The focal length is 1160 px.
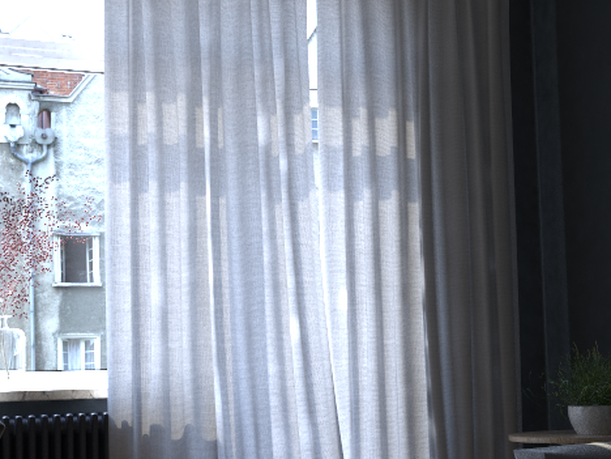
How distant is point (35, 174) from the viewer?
15.7 feet

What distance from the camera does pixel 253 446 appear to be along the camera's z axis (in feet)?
14.9

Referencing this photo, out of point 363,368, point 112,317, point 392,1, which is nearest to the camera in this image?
point 112,317

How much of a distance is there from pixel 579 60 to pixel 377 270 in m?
1.33

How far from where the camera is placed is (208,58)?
470cm

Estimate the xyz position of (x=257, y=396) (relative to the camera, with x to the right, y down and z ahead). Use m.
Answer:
(-0.19, 0.66, 4.53)

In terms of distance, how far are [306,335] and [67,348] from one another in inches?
38.5

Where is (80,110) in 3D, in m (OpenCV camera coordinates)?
(-0.93, -0.49, 4.88)

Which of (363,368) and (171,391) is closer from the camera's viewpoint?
(171,391)

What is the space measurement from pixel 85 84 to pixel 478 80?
1688mm

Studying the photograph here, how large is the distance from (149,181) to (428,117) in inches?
49.4

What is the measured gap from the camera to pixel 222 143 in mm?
4636

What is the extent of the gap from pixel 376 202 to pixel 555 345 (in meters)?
1.13

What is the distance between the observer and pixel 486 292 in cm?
497

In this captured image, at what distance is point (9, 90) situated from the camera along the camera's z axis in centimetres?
479

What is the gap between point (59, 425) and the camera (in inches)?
170

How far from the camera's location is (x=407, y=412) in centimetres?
482

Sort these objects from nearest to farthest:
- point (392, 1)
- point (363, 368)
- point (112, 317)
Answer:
point (112, 317) < point (363, 368) < point (392, 1)

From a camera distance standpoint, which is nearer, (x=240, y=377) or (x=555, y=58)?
(x=240, y=377)

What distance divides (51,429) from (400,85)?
2.02 meters

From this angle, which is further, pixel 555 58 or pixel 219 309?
pixel 555 58

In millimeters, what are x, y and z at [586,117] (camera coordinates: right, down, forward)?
(1237, -493, 5074)

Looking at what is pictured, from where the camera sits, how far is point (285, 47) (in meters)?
4.79
